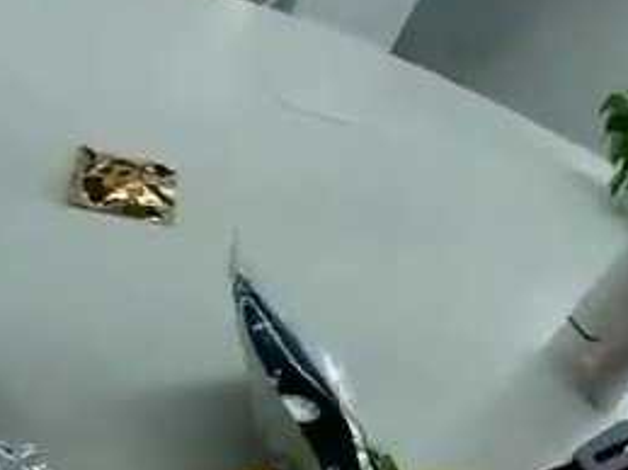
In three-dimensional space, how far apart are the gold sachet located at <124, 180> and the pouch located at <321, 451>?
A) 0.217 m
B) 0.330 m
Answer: A) 0.217 m
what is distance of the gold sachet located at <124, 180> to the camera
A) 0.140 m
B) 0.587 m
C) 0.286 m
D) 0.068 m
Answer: C) 0.286 m
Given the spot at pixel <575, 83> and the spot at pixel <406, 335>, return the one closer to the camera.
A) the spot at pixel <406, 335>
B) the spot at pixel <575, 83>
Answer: A) the spot at pixel <406, 335>
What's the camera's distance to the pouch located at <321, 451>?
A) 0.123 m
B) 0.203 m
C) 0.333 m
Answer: A) 0.123 m
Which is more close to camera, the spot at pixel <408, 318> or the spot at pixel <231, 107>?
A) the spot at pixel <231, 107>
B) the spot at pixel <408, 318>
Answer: B) the spot at pixel <408, 318>
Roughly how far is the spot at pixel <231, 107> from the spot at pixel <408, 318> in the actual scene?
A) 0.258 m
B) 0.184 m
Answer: A) 0.258 m
